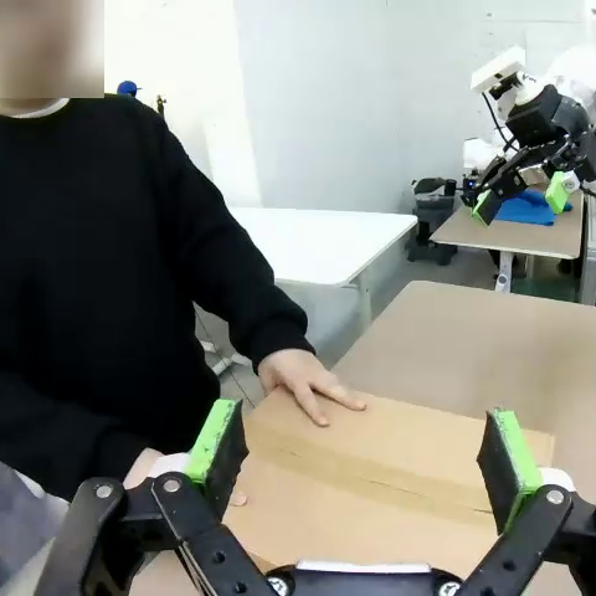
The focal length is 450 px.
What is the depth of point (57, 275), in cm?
43.2
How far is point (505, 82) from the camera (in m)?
0.445
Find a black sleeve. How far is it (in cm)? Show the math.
Pixel: (226, 273)
Edges: (174, 265), (235, 221)
Apparent size = sqrt((235 - 174)**2 + (265 - 221)**2) = 75 px
True size ~ 11.1 cm
Depth = focal length * true size / apparent size = 450 * 11.1 / 75 = 66.6 cm
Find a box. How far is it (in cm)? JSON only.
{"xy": [380, 487], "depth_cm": 41.6}
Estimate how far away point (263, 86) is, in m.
1.778
